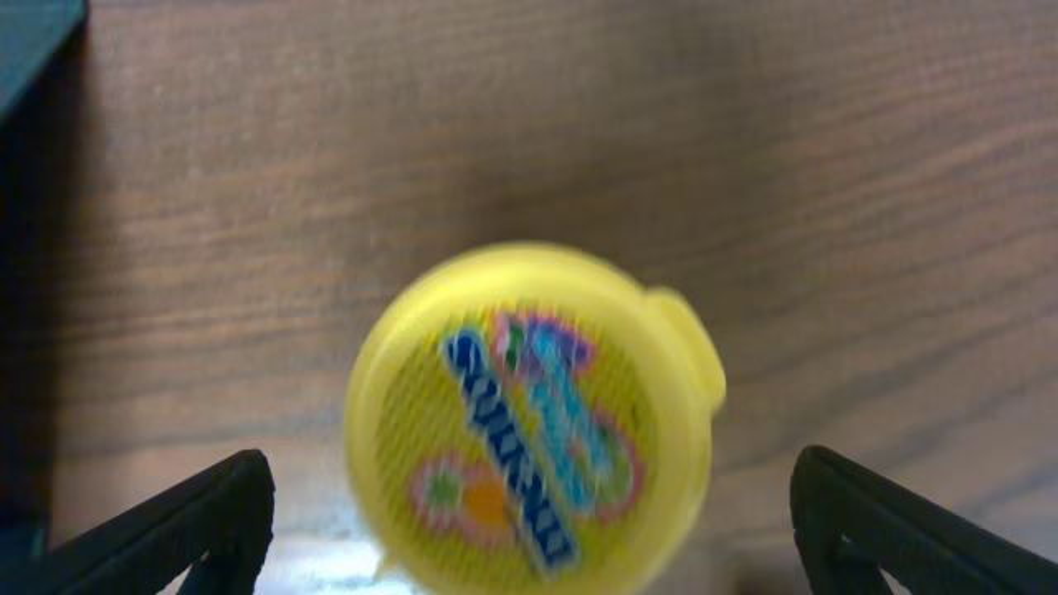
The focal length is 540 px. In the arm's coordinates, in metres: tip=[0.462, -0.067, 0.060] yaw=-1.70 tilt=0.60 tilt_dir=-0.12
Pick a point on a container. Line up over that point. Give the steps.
Container: pixel (534, 402)
Spot straight below the gripper: (522, 492)
Gap right in the picture ≈ 0.002 m
Gap up in the picture ≈ 0.016 m
Picture right, in the arm's axes = (cos(yaw), sin(yaw)) = (cos(-1.70), sin(-1.70)) = (-0.129, -0.992)
Picture up, in the arm's axes = (-sin(yaw), cos(yaw)) = (0.992, -0.129)
Move = gap right · picture right + gap up · picture up = 0.002 · (-0.129, -0.992) + 0.016 · (0.992, -0.129) = (0.016, -0.004) m
New position = tip + move = (0.462, -0.067) + (0.016, -0.004) = (0.478, -0.071) m
Distance to move = √(0.016² + (-0.004)²) = 0.016 m
Lined up before moving (within 0.02 m)? 0.016 < 0.02, so yes
